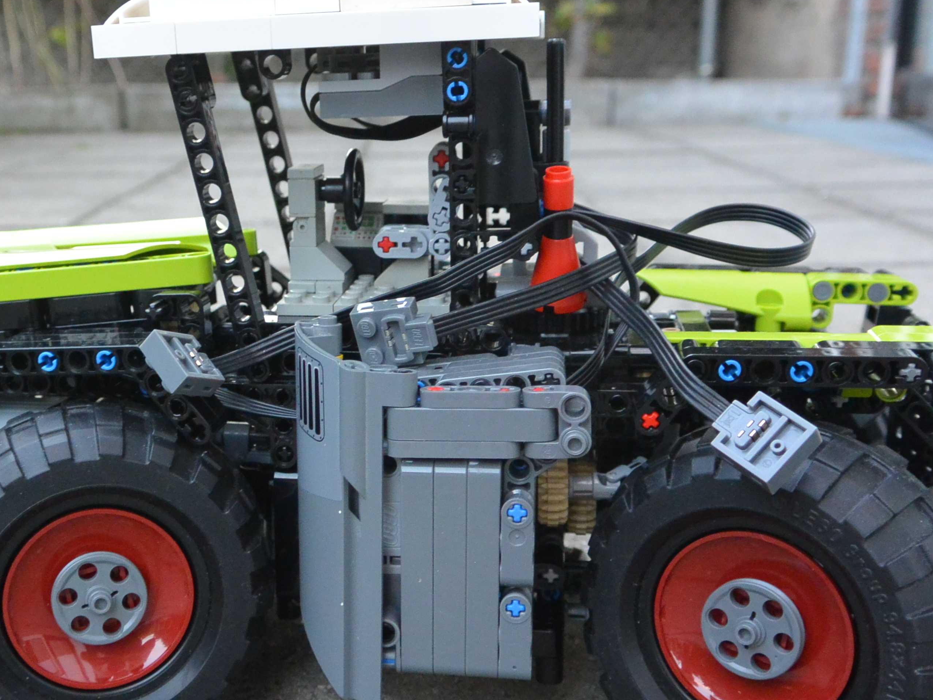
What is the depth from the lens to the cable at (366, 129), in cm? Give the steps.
Edge pixels: (307, 113), (441, 118)
Physical size parallel to the image plane ~ 3.7 cm
Size in pixels = sqrt((441 - 307)**2 + (118 - 113)**2) = 134 px
Focal length ~ 1270 px
Distance = focal length * physical size / size in pixels = 1270 * 3.7 / 134 = 35.1 cm
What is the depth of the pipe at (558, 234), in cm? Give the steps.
Edge pixels: (547, 167), (562, 314)
Physical size parallel to the image plane ~ 4.1 cm
Size in pixels = sqrt((562 - 547)**2 + (314 - 167)**2) = 148 px
Distance = focal length * physical size / size in pixels = 1270 * 4.1 / 148 = 35.2 cm
